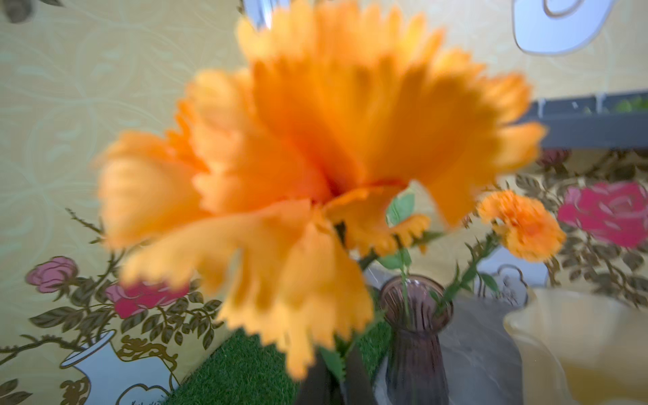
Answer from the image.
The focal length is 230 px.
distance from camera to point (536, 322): 11 in
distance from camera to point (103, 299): 15 in
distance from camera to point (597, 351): 10 in
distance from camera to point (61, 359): 13 in
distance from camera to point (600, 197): 15 in
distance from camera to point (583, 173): 15 in
